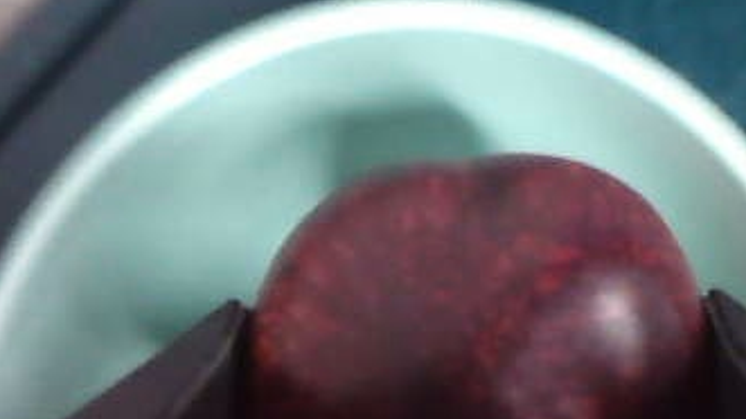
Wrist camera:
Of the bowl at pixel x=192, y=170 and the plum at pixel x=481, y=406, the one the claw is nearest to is the plum.
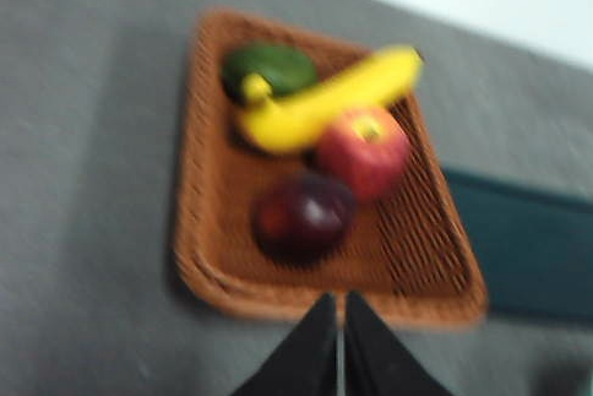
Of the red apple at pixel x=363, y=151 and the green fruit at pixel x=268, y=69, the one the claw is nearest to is the red apple.
